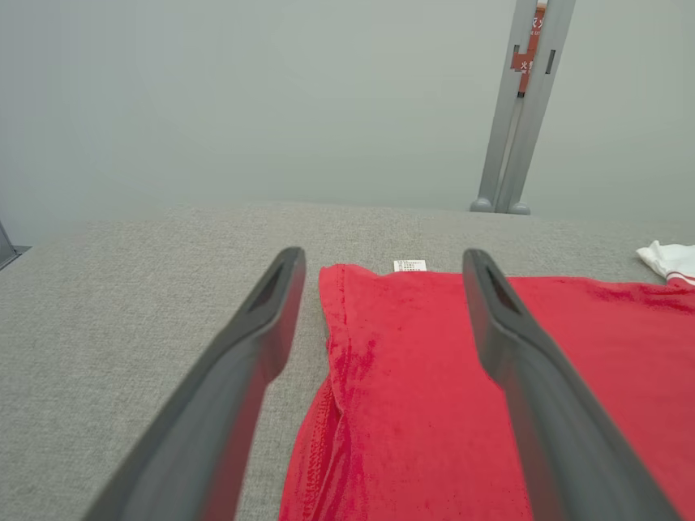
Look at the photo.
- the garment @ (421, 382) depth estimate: 8.9 in
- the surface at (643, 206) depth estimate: 26.5 in
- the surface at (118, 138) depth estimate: 28.0 in
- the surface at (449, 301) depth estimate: 10.9 in
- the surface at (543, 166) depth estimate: 25.8 in
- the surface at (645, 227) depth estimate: 15.4 in
